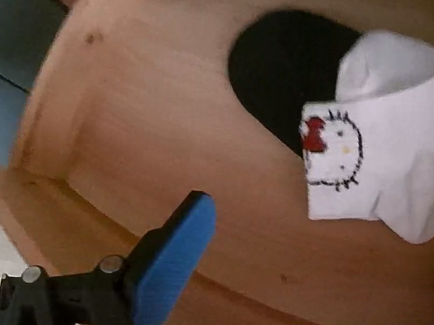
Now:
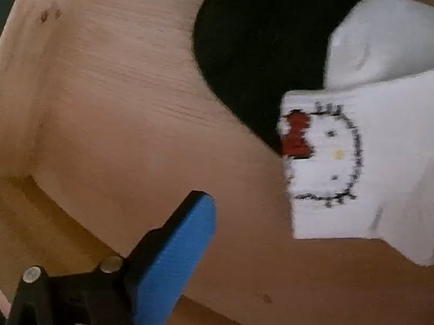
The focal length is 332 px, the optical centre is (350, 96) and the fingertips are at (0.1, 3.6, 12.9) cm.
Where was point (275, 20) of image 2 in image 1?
[296, 50]
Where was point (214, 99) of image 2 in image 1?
[243, 109]
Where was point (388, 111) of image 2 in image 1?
[384, 117]
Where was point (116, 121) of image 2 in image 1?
[154, 126]
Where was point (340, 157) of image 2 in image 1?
[347, 151]
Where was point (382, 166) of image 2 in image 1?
[379, 158]
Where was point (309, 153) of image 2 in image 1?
[323, 148]
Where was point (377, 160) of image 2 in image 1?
[375, 154]
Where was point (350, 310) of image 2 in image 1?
[354, 285]
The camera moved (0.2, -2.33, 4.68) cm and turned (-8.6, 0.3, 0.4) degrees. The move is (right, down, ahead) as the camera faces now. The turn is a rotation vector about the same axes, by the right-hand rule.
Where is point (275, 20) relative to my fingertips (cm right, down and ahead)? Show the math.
In image 1: (296, 50)
Lens distortion: too large to triangulate
Depth ≈ 17.4 cm
Right of the camera ≈ -4.1 cm
Down from the camera ≈ -4.1 cm
Offset = (right, down, depth) − fingertips = (-4.1, -4.1, 17.4) − (0.1, 3.6, 12.9) = (-4.2, -7.7, 4.5) cm
Between the fingers? no
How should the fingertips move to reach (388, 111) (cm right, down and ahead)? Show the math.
In image 1: (384, 117)
Lens distortion: small
With the camera's turn undone = (384, 117) rotated by (8.6, -0.3, -0.4) degrees = (382, 67)
Disparity in y = 67 − 111 = -44 px
Pixels from centre = 67 − 96 = -29 px
Depth = (focal length × move down − pixels from centre × move ahead) ÷ disparity = (332 × (-2.33) − (-29) × 4.68) ÷ (-44) = (-773.56 − (-135.72)) ÷ (-44) = -637.84 ÷ (-44) = 14.5 cm
Right of the camera = (x − centre x) × depth ÷ focal length = (388 − 350) × 14.5 ÷ 332 = 1.7 cm
Down from the camera = (y − centre y) × depth ÷ focal length = (111 − 96) × 14.5 ÷ 332 = 0.7 cm
Offset = (right, down, depth) − fingertips = (1.7, 0.7, 14.5) − (0.1, 3.6, 12.9) = (1.6, -2.9, 1.6) cm
Between the fingers? no
